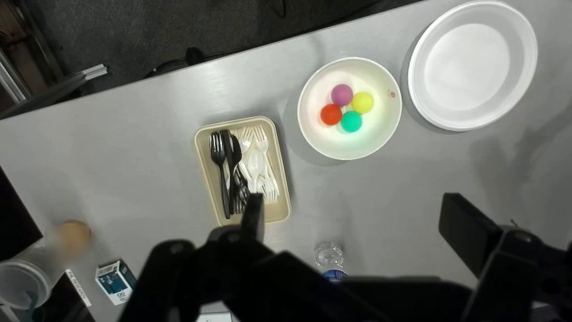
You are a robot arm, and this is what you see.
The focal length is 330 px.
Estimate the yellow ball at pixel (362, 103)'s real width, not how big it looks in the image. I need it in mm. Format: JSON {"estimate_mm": 39}
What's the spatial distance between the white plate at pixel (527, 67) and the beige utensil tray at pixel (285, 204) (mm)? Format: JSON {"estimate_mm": 509}
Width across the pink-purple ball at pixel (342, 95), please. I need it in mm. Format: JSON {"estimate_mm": 39}
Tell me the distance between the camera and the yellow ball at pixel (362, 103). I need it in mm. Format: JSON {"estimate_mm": 586}
